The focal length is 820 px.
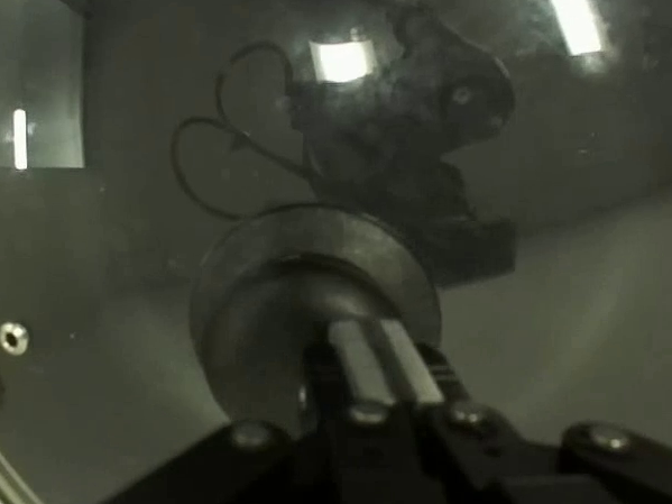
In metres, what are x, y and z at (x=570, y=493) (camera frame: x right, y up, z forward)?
(0.029, -0.030, 0.106)

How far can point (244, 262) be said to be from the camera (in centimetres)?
18.6

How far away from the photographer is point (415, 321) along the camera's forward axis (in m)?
0.18

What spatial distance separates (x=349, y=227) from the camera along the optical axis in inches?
7.48

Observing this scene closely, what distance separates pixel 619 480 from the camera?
119 mm

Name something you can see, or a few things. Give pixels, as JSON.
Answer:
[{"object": "glass lid", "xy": [125, 262]}]

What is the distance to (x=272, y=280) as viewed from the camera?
0.18m

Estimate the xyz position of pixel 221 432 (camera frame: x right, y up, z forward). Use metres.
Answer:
(-0.017, -0.027, 0.119)

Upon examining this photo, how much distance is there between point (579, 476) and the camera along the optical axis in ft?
0.36

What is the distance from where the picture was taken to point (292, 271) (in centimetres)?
17.9

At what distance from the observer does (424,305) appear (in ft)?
0.61

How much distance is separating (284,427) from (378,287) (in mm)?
37
